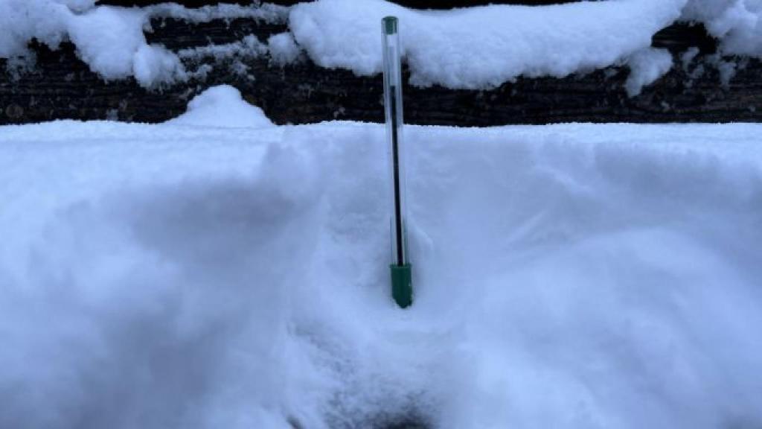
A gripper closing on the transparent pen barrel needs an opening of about 0.7 centimeters.
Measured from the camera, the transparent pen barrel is 36.7 centimeters away.
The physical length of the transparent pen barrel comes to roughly 12.0 centimeters.
